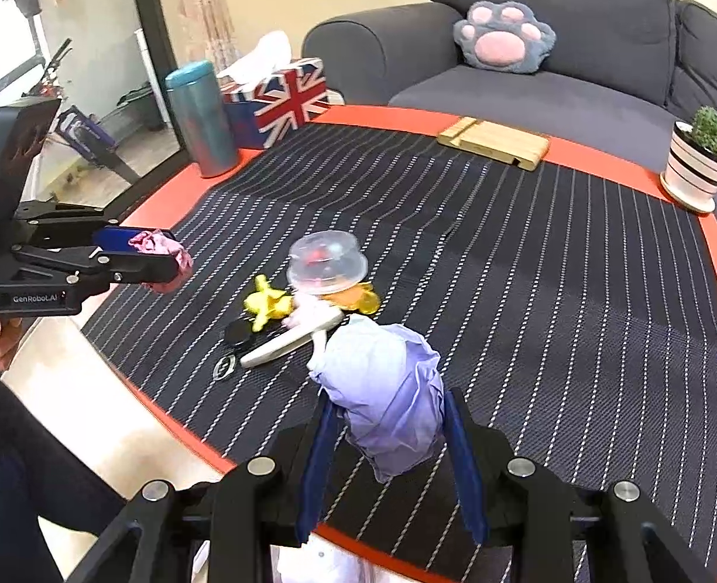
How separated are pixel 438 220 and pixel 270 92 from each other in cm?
31.6

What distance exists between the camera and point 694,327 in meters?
0.197

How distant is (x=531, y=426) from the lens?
184 mm

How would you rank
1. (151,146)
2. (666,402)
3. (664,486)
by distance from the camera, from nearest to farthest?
(664,486) → (666,402) → (151,146)

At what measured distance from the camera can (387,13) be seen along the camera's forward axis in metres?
0.654

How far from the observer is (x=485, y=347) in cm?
22.5

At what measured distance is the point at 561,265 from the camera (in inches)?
10.29

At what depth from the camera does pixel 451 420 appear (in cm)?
10.0

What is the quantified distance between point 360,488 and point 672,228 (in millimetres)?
398

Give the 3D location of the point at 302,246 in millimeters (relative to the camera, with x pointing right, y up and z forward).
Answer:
(-42, 34, 265)

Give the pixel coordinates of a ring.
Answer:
(233,341)

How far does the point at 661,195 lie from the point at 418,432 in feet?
1.468

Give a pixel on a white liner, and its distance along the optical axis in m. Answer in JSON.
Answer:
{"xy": [324, 582], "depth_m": 0.446}

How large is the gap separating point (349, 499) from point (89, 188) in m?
2.492

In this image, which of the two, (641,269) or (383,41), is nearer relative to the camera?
(641,269)

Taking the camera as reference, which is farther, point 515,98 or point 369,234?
point 515,98

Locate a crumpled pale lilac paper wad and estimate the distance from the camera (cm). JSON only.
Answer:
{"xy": [388, 394], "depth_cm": 10.6}

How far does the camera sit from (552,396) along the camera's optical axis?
0.193 meters

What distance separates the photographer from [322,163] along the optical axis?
415mm

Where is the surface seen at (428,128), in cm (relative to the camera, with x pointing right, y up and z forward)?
(9.4, 22.9, 46.0)
